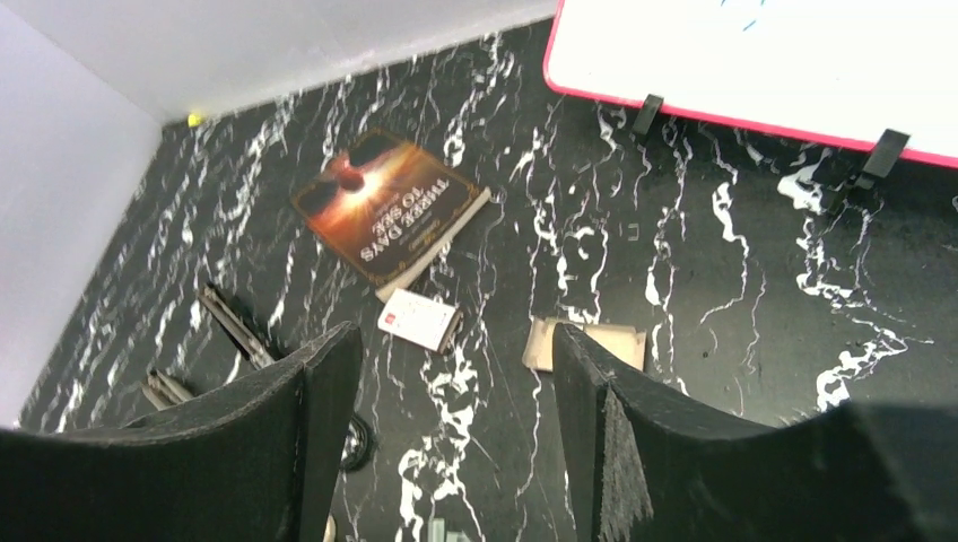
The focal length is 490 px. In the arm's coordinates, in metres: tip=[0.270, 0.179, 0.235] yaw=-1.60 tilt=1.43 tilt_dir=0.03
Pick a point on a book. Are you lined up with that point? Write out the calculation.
Book: pixel (388, 203)
Where the gripper would land if lowered straight down: (601, 460)
Offset right in the picture ≈ -0.180 m
Offset up in the picture ≈ 0.264 m
Picture right, in the arm's axes = (cos(yaw), sin(yaw)) = (cos(-1.60), sin(-1.60)) = (-0.029, -1.000)
Picture up, in the arm's axes = (-sin(yaw), cos(yaw)) = (1.000, -0.029)
Move = offset right × picture right + offset up × picture up = -0.180 × (-0.029, -1.000) + 0.264 × (1.000, -0.029) = (0.269, 0.172) m
Goal = tip + move = (0.270, 0.179) + (0.269, 0.172) = (0.539, 0.351) m
Length of the move = √(0.269² + 0.172²) = 0.319 m
Lined up (within 0.02 m)? 0.319 ≥ 0.02, so no
